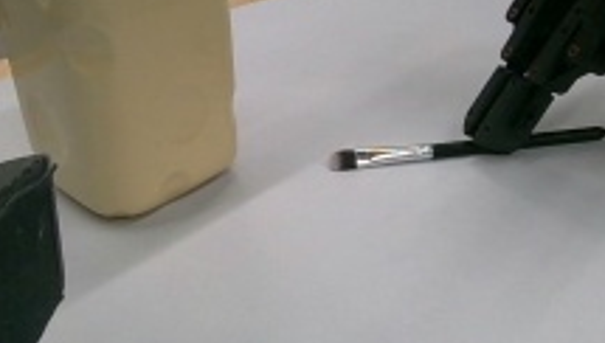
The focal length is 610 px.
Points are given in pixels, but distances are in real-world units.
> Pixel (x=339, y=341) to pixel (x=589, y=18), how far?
about 18.0 cm
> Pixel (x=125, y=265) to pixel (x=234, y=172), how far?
about 8.1 cm
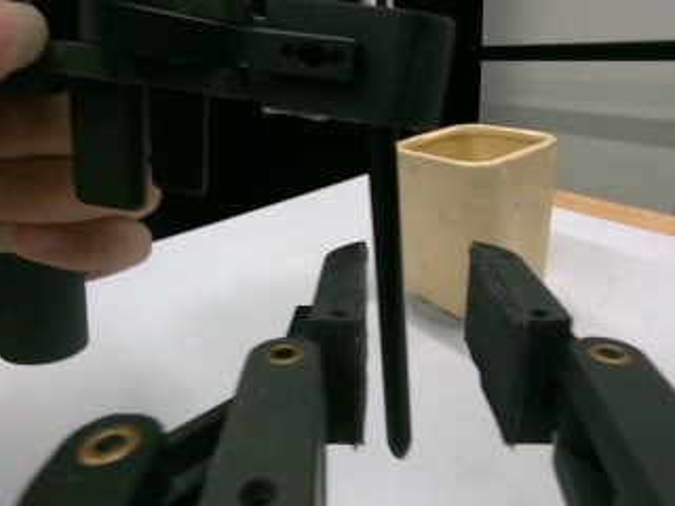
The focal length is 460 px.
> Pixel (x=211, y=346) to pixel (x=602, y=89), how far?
about 144.1 cm
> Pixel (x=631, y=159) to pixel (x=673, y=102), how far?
about 19.5 cm
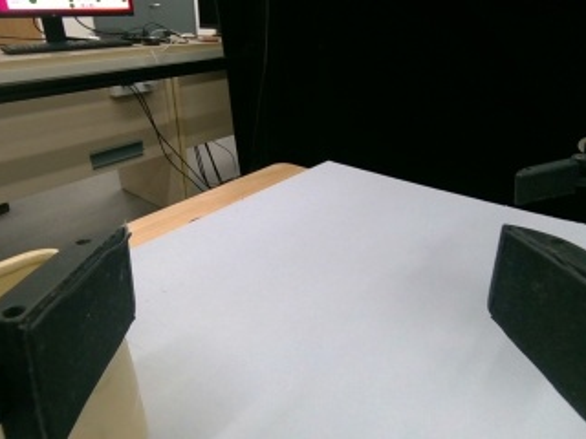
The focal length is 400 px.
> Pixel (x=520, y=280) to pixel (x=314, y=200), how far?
about 44.9 cm
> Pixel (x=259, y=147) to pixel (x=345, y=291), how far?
about 128.3 cm
